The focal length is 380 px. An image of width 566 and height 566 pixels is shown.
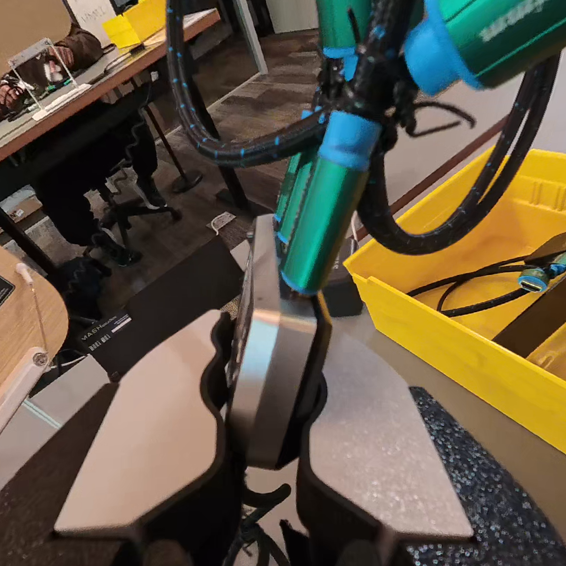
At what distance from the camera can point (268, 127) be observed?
3.061 metres

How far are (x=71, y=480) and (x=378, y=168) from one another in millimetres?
85

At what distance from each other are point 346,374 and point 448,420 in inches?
1.01

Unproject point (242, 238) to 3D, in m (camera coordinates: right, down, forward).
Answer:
(-0.223, -0.215, 2.067)

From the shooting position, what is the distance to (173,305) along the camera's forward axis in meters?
0.559

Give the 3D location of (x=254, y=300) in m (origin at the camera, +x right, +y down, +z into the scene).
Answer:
(-0.006, 0.005, 0.083)

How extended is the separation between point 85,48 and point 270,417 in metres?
2.184

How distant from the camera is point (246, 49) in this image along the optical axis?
4.457m

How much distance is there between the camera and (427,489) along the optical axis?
0.066 meters

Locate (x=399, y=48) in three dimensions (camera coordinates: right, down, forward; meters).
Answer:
(0.018, -0.036, 0.069)

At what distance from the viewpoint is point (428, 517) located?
0.060m

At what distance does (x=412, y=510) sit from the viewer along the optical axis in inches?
2.41

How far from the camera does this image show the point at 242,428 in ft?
0.266

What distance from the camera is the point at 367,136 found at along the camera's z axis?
0.237 feet

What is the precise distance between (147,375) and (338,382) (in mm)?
49

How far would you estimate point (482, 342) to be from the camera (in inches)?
10.86
